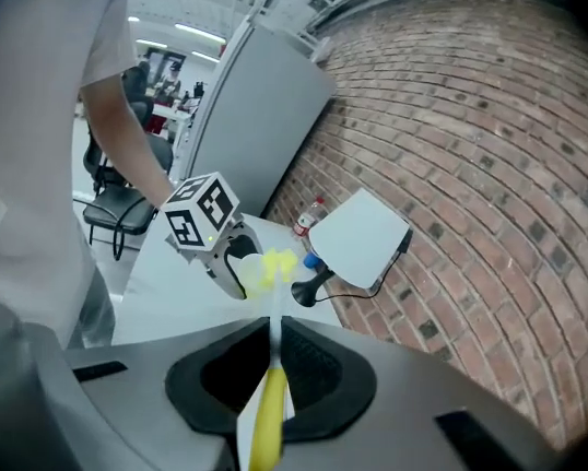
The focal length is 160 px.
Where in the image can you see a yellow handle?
[266, 422]

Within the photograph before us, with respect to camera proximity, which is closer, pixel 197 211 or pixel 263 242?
pixel 197 211

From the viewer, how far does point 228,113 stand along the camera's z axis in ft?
2.029

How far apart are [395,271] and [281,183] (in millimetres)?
865

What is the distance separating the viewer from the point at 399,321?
1.284 ft

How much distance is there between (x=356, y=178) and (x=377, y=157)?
0.109 meters

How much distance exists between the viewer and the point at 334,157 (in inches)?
28.47

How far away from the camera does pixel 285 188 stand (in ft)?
3.340

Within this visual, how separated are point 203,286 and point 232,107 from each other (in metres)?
0.754

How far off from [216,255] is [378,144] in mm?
653

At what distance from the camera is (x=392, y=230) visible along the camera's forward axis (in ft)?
1.038

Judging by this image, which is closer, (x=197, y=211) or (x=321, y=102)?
(x=197, y=211)

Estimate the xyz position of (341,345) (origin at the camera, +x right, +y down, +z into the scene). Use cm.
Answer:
(2.2, 5.0, 6.7)

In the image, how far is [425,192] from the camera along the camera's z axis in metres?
0.405

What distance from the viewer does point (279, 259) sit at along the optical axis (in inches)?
8.11

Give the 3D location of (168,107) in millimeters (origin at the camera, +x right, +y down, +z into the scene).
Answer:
(-1913, -2039, 1779)

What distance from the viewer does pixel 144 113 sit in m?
0.632

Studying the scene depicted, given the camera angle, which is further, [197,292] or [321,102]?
[321,102]

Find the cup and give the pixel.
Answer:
[249,272]
